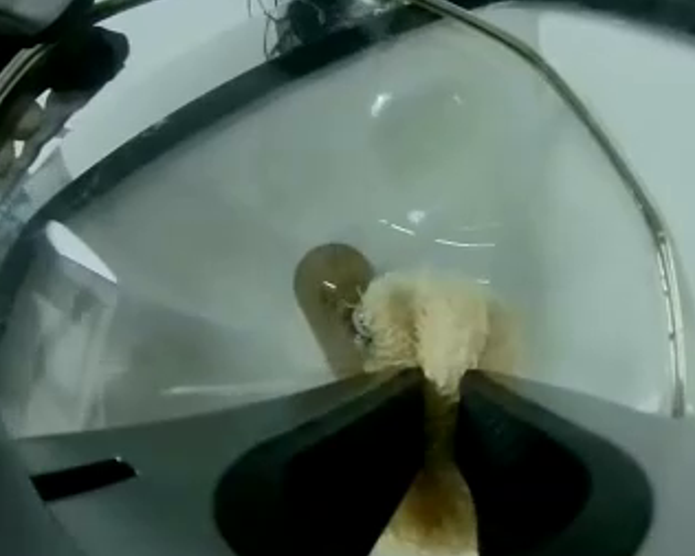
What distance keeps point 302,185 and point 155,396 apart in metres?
0.130

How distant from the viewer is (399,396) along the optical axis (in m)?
0.097

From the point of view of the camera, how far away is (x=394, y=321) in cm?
11.8

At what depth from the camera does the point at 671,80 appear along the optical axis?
0.084m

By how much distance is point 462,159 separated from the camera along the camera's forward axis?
0.164 m

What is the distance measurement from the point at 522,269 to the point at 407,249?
0.065 m

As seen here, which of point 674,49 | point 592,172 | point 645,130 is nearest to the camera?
point 674,49

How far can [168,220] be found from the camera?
163 mm

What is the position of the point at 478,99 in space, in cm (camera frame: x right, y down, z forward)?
(6.9, -9.8, 15.6)

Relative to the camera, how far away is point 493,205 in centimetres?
16.6

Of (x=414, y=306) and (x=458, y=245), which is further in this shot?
(x=458, y=245)

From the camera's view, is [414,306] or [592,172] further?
[592,172]

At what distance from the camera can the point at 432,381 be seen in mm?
106

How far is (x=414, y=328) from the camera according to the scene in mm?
113

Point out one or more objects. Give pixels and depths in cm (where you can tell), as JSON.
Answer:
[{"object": "tan scrubber", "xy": [429, 319], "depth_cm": 11.1}, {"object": "glass", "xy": [392, 121]}]

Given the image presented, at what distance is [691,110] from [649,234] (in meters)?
0.074

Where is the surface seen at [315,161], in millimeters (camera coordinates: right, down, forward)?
(-17, -57, 161)

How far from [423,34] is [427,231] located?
10.6cm
